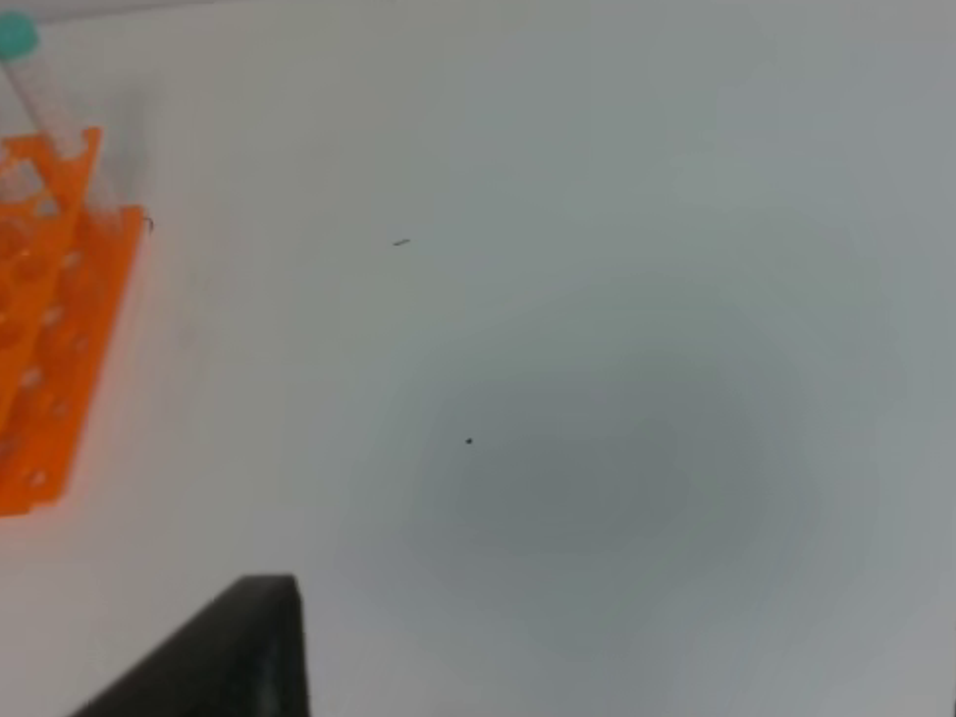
You point straight at the test tube at x=8, y=34 after moving 23 cm left and 1 cm up.
The forward offset of the test tube at x=8, y=34 from the gripper's fingertips along the gripper's pointing direction is 38 cm.
